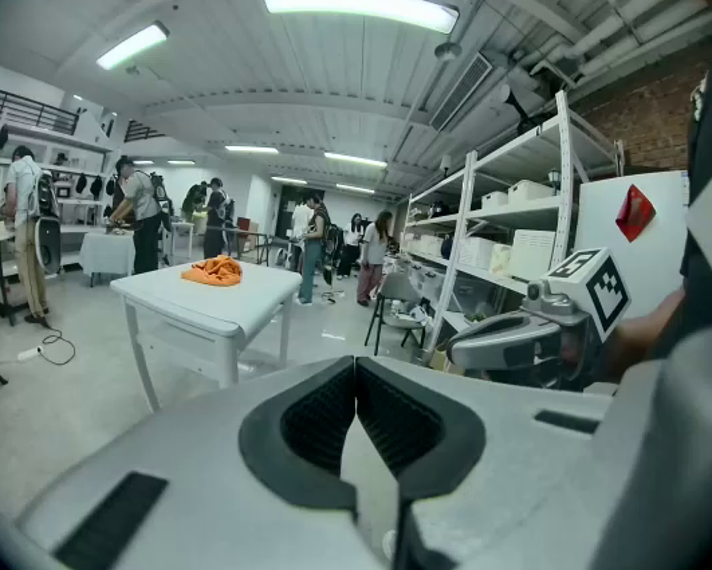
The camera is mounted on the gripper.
1. In the actual world, the spot at (437, 319) is how far from the spot at (305, 74) (feet)? A rough figure will do. Number only.
10
2. What distance is the spot at (437, 319) from the camera at (feet)? A rough figure will do. Number only.
6
3. distance from camera to the spot at (278, 141) (feet)? A rough figure will do. Number only.
12
4. What's farther from the viewpoint: the spot at (294, 335) or the spot at (427, 248)?
spot at (427, 248)
5. Say whether the spot at (370, 348) is located less than 15 ft from the camera that shot this. (yes/no)
Yes
